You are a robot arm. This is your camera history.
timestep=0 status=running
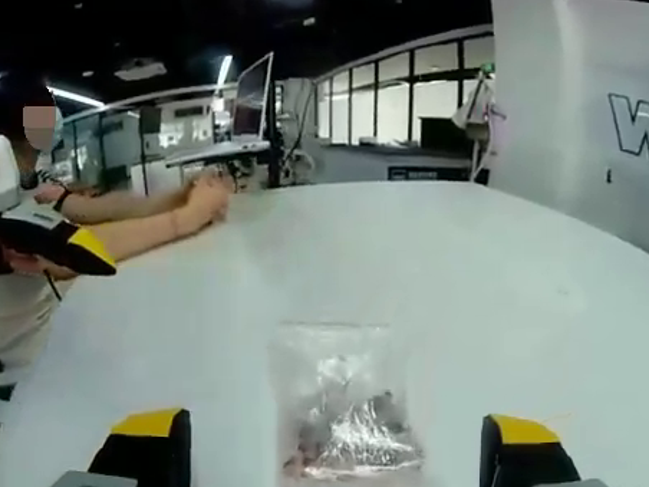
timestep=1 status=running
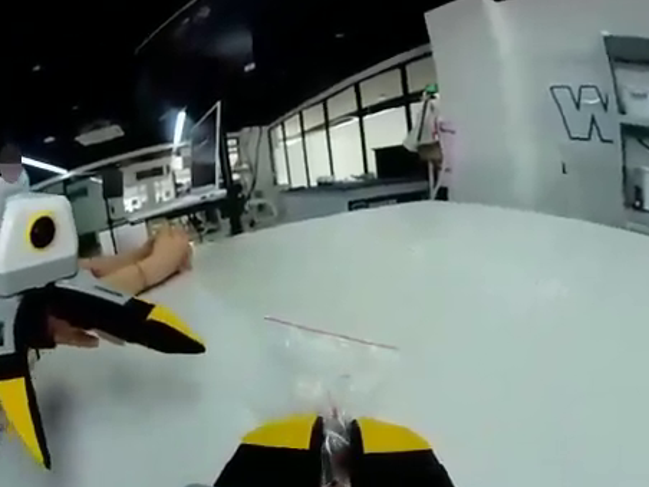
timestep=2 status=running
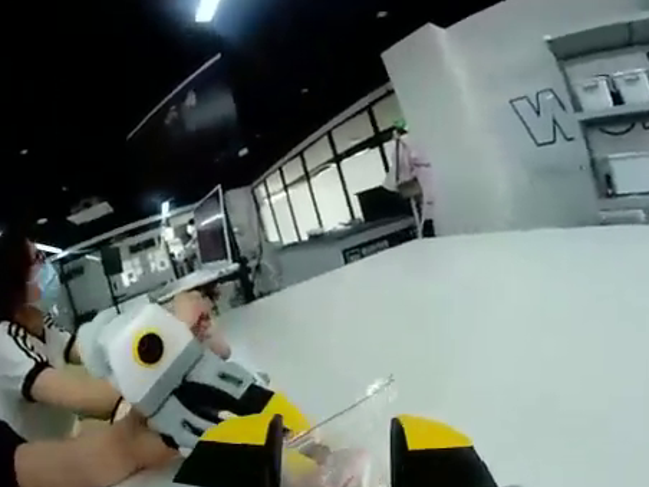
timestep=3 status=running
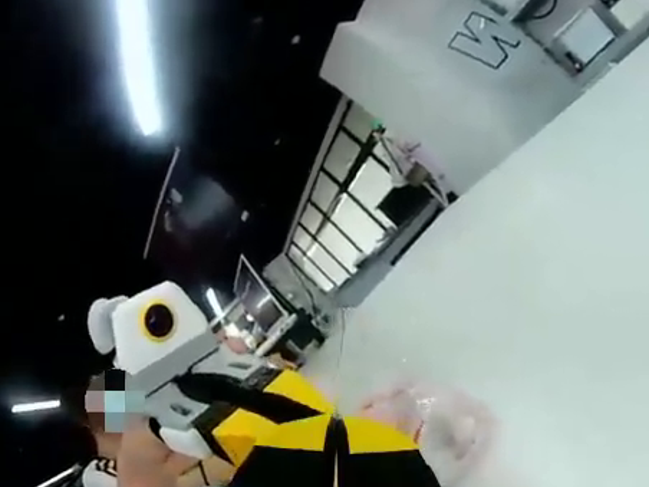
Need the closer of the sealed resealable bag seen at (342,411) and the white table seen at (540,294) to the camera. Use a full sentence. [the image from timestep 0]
Between the sealed resealable bag seen at (342,411) and the white table seen at (540,294), the lens is nearest to the sealed resealable bag.
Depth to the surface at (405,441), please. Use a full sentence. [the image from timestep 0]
From the lens, the surface at (405,441) is about 136 mm away.
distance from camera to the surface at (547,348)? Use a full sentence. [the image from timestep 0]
The range from the camera to the surface at (547,348) is 206 mm.
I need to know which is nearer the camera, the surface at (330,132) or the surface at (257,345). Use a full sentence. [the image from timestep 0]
Comparing the surface at (330,132) and the surface at (257,345), the smaller distance from the camera belongs to the surface at (257,345).
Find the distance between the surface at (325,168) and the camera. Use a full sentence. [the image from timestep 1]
The surface at (325,168) has a depth from the camera of 5027 mm.
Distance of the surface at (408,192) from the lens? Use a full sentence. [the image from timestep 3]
The picture puts the surface at (408,192) at a depth of 3395 mm.
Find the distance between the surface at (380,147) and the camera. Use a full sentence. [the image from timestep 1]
The surface at (380,147) appears at a camera distance of 3948 mm.
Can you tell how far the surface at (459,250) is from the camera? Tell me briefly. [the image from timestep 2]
The surface at (459,250) is at a depth of 882 mm.
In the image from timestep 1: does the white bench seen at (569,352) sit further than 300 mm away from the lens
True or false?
false
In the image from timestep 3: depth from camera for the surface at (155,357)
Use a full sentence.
The camera is separated from the surface at (155,357) by 177 mm.
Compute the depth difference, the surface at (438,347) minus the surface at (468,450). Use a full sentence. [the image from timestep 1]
The depth gap between the surface at (468,450) and the farther surface at (438,347) is 102 mm.
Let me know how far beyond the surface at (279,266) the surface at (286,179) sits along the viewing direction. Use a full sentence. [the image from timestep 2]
Taking the surface at (279,266) as the reference, the surface at (286,179) is farther away by 1998 mm.
